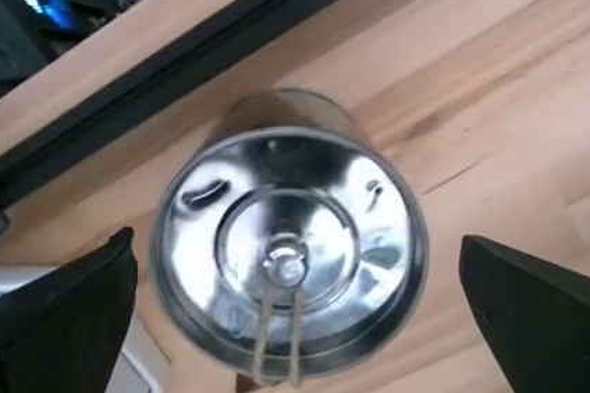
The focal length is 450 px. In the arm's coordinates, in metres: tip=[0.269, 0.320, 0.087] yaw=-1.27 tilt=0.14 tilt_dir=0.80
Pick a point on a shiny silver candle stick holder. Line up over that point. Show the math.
Shiny silver candle stick holder: pixel (288, 254)
Going straight down, the gripper lands at: (305, 249)
Gap right in the picture: about -0.004 m
Gap up in the picture: about -0.001 m
Picture right, in the arm's axes = (cos(yaw), sin(yaw)) = (cos(-1.27), sin(-1.27)) = (0.296, -0.955)
Picture up, in the arm's axes = (-sin(yaw), cos(yaw)) = (0.955, 0.296)
Move = gap right * picture right + gap up * picture up = -0.004 * (0.296, -0.955) + (-0.001) * (0.955, 0.296) = (-0.002, 0.004) m
Target = tip + move = (0.269, 0.320) + (-0.002, 0.004) = (0.267, 0.324) m
Length of the move = sqrt((-0.002)^2 + 0.004^2) = 0.004 m
Lined up already (within 0.02 m)? 0.004 < 0.02, so yes
